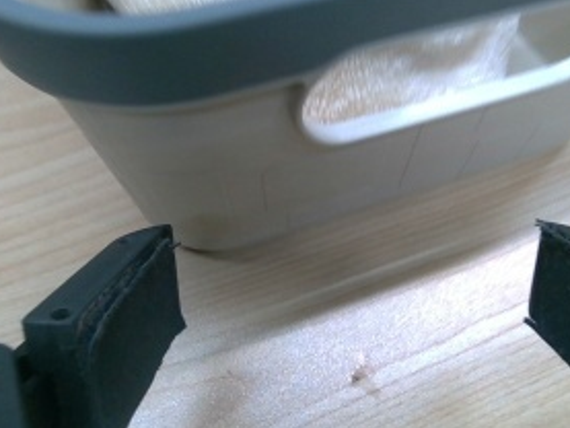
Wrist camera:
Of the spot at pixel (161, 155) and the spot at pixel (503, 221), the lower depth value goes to the spot at pixel (161, 155).
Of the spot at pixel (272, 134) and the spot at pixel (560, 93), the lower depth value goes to the spot at pixel (272, 134).
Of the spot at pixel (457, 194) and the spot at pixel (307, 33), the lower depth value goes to the spot at pixel (307, 33).
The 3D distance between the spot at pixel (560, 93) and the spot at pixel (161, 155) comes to 109 millimeters.
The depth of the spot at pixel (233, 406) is 125 millimeters.
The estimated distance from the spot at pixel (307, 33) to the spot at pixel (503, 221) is 111 millimeters.
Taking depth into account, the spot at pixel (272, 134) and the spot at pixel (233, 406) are 77 millimeters apart.
